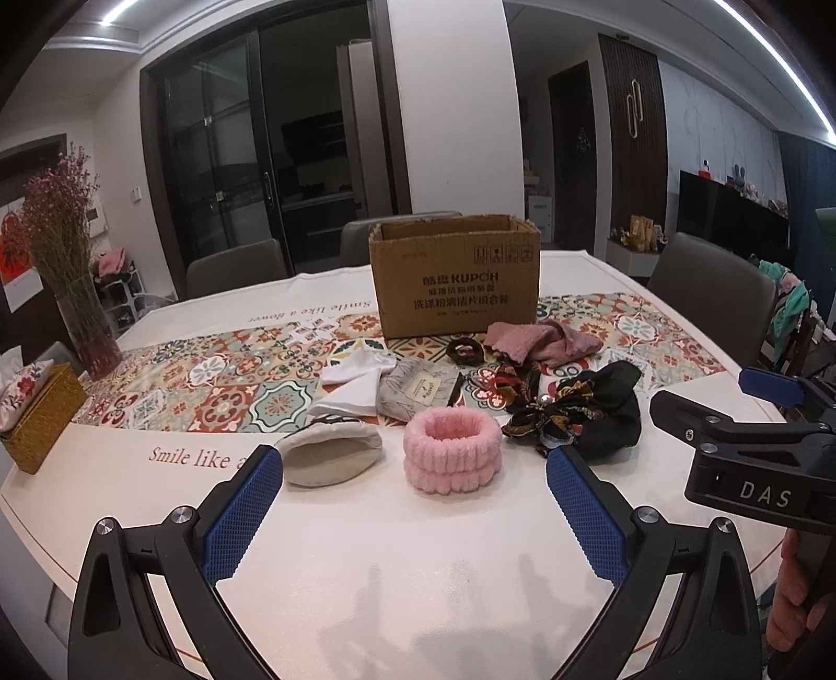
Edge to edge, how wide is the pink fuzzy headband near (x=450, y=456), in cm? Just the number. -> 8.0
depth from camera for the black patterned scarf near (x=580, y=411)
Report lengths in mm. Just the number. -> 287
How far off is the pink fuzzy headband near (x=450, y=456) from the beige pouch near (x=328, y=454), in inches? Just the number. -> 4.5
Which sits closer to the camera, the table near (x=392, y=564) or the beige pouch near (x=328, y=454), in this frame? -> table
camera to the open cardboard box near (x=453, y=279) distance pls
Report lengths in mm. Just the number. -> 426
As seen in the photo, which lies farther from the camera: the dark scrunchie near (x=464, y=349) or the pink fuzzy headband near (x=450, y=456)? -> dark scrunchie
